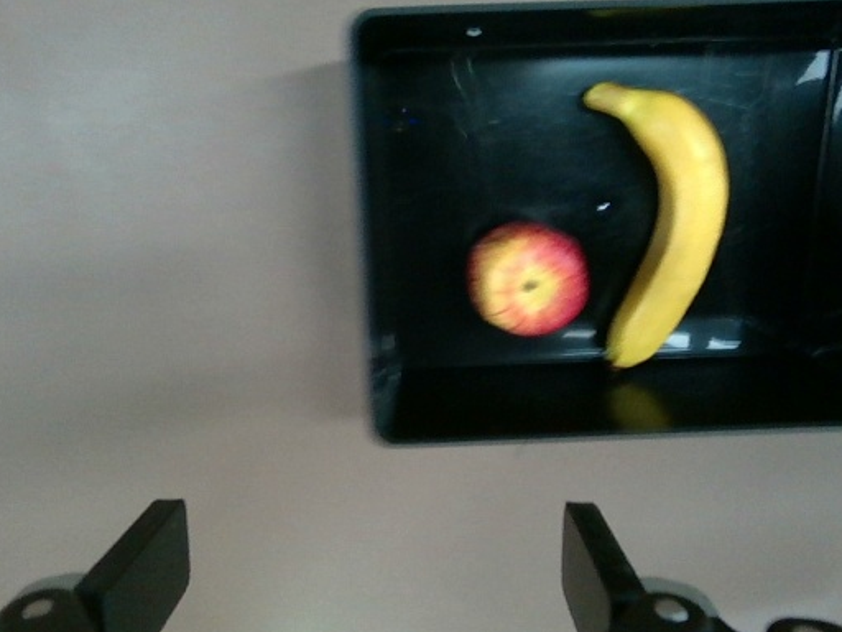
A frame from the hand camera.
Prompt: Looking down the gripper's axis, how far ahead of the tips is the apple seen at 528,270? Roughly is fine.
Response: About 225 mm, forward only.

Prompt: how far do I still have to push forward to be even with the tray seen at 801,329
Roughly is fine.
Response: I'd say 293 mm.

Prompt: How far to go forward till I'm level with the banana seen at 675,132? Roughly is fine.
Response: 241 mm.

